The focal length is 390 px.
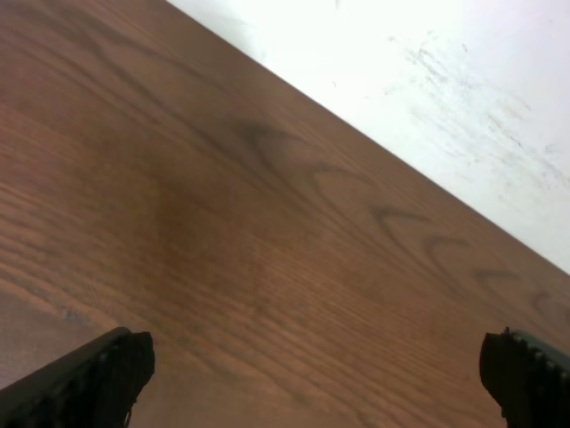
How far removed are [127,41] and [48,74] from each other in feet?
0.293

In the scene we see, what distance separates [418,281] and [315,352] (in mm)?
182

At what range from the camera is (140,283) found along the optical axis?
1.190 feet

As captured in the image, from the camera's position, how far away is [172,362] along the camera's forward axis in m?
0.353

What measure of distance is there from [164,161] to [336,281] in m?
0.230

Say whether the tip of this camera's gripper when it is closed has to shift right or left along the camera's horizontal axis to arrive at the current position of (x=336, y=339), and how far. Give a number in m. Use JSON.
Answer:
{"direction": "right", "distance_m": 0.050}

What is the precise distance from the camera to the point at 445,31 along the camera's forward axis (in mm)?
375

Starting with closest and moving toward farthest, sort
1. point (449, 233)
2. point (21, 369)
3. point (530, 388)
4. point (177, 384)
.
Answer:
point (530, 388)
point (21, 369)
point (177, 384)
point (449, 233)

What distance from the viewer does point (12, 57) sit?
37.6 cm

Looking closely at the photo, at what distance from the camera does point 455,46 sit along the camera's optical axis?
15.14 inches

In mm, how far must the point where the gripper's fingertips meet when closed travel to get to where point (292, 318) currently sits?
328

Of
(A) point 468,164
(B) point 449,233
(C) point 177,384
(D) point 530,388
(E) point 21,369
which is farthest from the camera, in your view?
(B) point 449,233

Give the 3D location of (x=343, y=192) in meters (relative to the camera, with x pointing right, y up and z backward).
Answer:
(0.077, 0.028, -0.494)

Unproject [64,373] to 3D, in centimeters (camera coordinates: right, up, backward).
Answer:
(-4.1, -3.0, -7.6)

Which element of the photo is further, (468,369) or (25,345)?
(468,369)

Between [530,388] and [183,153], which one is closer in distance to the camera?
[530,388]

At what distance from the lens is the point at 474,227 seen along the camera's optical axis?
58.5 cm

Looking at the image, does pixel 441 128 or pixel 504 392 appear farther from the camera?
pixel 441 128

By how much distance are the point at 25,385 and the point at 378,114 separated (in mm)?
489

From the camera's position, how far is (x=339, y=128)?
0.522 meters

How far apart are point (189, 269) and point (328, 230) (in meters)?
0.170

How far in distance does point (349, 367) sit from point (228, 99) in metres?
0.338

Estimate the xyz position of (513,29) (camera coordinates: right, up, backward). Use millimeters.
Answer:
(219, 178, -349)

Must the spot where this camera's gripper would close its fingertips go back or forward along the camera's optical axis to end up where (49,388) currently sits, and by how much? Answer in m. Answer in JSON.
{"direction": "back", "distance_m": 0.023}

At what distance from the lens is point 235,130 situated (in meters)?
0.453

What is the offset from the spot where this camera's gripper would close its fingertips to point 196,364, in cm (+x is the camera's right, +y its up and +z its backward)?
(-8.8, -10.4, -26.6)

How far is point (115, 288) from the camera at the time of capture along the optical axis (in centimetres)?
35.3
